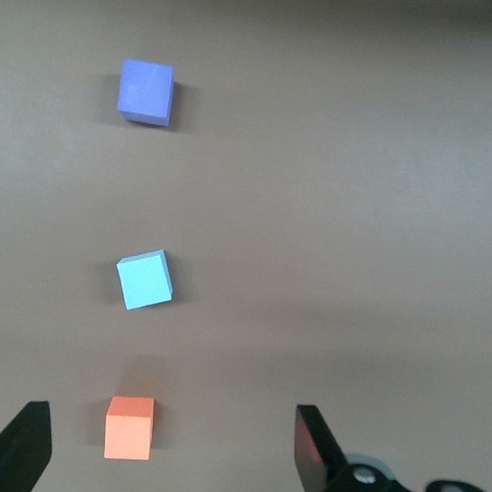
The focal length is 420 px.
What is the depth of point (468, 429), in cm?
65.6
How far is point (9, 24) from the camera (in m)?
0.540
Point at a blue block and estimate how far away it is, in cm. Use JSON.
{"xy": [144, 102], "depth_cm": 50.7}
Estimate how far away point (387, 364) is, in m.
0.634
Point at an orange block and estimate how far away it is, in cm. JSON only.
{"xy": [130, 414], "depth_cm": 57.7}
